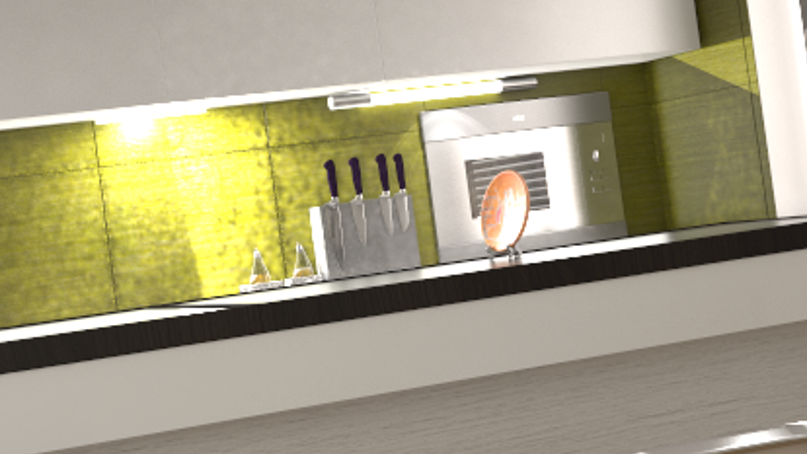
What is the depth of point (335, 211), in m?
4.947
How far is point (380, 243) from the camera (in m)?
4.974
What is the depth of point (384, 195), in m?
5.008
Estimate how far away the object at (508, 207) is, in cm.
382.8
